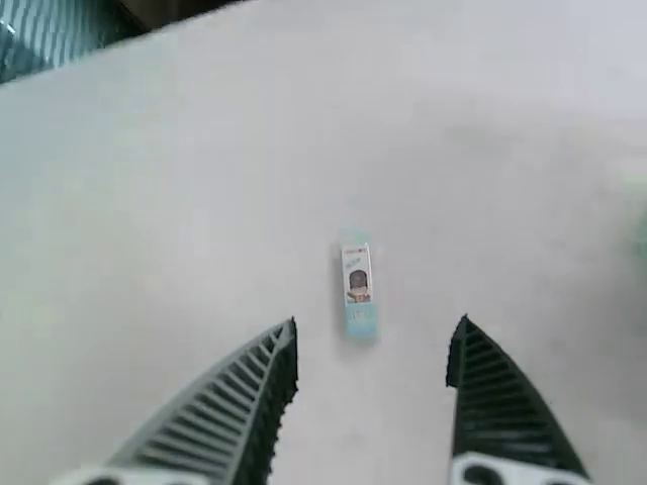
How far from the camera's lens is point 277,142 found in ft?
0.998

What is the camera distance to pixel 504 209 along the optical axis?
246 mm

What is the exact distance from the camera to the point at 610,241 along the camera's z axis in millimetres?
229

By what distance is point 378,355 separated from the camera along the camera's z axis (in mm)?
234

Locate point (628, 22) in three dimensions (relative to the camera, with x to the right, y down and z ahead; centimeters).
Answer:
(18.5, -13.4, 27.5)

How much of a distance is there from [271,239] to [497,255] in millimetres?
129

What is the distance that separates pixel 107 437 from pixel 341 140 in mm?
224

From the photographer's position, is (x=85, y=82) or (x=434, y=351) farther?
(x=85, y=82)

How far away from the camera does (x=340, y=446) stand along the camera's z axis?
0.224m

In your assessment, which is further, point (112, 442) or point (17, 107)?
point (17, 107)

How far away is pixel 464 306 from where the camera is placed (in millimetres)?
233

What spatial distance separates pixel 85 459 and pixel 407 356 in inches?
7.60

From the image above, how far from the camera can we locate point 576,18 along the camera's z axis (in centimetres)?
28.4

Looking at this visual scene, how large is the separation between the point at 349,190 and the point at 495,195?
0.272 feet

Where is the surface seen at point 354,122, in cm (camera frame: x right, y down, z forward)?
(1.9, -7.7, 29.3)

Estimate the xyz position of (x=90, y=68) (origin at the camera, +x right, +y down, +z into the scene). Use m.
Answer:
(-0.204, -0.152, 0.400)

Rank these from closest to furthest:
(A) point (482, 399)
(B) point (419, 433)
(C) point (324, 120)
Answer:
(A) point (482, 399) < (B) point (419, 433) < (C) point (324, 120)

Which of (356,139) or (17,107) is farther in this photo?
(17,107)

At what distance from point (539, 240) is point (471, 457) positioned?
18.3 cm

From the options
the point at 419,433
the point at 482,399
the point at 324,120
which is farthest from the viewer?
the point at 324,120

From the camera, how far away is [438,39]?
0.303 metres

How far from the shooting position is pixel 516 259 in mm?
235

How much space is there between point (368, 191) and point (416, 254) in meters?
0.049
